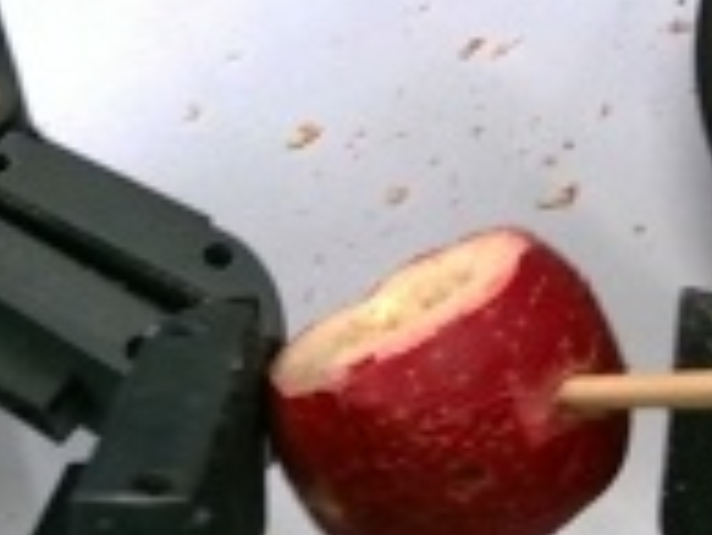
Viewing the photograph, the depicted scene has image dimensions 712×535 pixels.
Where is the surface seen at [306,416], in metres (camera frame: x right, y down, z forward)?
(-0.004, 0.011, 0.090)

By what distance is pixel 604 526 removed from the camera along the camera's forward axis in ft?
0.558

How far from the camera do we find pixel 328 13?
301 millimetres

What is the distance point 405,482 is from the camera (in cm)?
8.7

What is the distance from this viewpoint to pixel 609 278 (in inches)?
7.93

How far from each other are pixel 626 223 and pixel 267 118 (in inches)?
4.09

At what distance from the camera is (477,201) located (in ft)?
0.754

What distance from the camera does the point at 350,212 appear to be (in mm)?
245

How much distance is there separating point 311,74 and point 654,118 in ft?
0.303

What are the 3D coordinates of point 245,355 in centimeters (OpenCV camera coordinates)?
(-0.8, 0.7, 9.2)

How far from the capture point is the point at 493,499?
0.088m

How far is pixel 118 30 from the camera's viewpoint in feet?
1.143

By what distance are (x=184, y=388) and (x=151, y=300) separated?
1.75 inches

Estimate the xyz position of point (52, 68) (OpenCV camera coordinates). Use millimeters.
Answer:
(-88, -57, 352)

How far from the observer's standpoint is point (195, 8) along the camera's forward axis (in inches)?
13.21

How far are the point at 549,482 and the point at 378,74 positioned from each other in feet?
0.637
